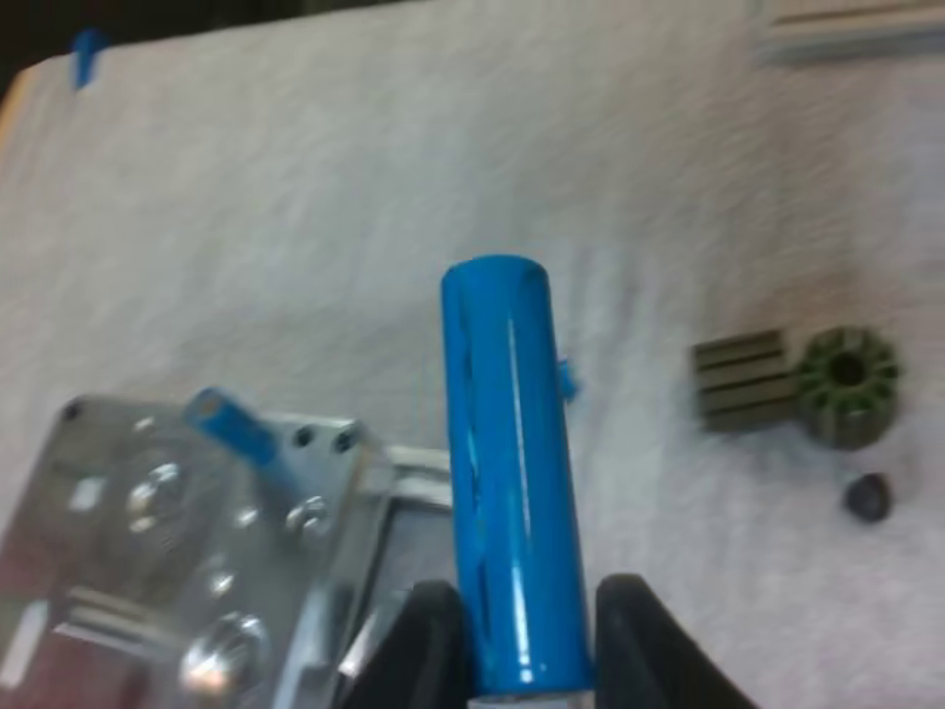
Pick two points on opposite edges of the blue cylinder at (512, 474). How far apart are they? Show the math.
True size ≈ 1.4 cm
Endpoints: (452, 481), (568, 469)
Apparent size = √((568 − 452)² + (481 − 469)²) = 117 px
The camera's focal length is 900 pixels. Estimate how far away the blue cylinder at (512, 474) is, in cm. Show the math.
Depth = focal length × true size / apparent size = 900 × 1.4 / 117 = 10.8 cm
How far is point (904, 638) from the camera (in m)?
0.35
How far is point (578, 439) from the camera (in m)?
0.43
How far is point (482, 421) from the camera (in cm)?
10.4
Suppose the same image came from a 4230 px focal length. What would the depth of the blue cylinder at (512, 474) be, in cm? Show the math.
Depth = focal length × true size / apparent size = 4230 × 1.4 / 117 = 50.6 cm
